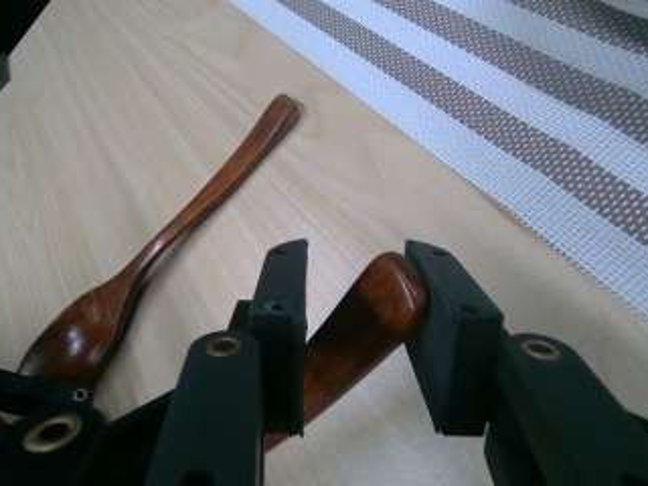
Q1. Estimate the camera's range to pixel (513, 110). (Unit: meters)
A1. 0.148 m or so.

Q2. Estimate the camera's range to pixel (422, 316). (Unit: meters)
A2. 0.082 m or so.

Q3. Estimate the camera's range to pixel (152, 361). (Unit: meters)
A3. 0.190 m or so.

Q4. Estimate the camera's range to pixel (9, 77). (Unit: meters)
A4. 0.370 m or so.

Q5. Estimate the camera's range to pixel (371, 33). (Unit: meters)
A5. 0.189 m or so.

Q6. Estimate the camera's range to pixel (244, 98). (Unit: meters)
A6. 0.215 m or so.

